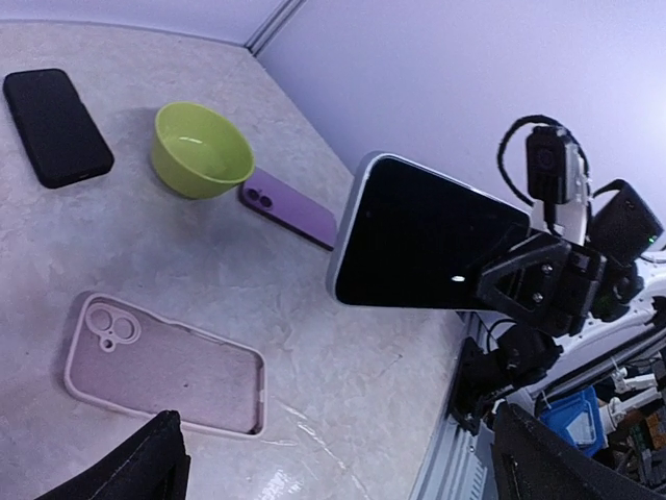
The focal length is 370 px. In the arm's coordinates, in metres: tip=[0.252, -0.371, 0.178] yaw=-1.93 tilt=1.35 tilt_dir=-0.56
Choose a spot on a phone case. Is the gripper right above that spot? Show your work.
Phone case: at (139, 364)
Going straight down, the gripper lands at: (156, 482)
Error right in the picture ≈ -0.030 m
Error up in the picture ≈ 0.076 m
Picture right, in the arm's axes = (cos(yaw), sin(yaw)) = (cos(-1.93), sin(-1.93)) = (-0.352, -0.936)
Picture up, in the arm's axes = (-sin(yaw), cos(yaw)) = (0.936, -0.352)
Move = error right · picture right + error up · picture up = -0.030 · (-0.352, -0.936) + 0.076 · (0.936, -0.352) = (0.082, 0.001) m
Target = tip + move = (0.252, -0.371) + (0.082, 0.001) = (0.334, -0.370) m
Length of the move = √(0.082² + 0.001²) = 0.082 m
Lined up (within 0.02 m)? 0.082 ≥ 0.02, so no
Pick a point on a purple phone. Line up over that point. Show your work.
Purple phone: at (266, 195)
Going straight down, the gripper lands at: (156, 482)
Error right in the picture ≈ 0.037 m
Error up in the picture ≈ 0.326 m
Picture right, in the arm's axes = (cos(yaw), sin(yaw)) = (cos(-1.93), sin(-1.93)) = (-0.352, -0.936)
Picture up, in the arm's axes = (-sin(yaw), cos(yaw)) = (0.936, -0.352)
Move = error right · picture right + error up · picture up = 0.037 · (-0.352, -0.936) + 0.326 · (0.936, -0.352) = (0.292, -0.149) m
Target = tip + move = (0.252, -0.371) + (0.292, -0.149) = (0.544, -0.520) m
Length of the move = √(0.292² + (-0.149)²) = 0.328 m
Already lined up (within 0.02 m)? 0.328 ≥ 0.02, so no
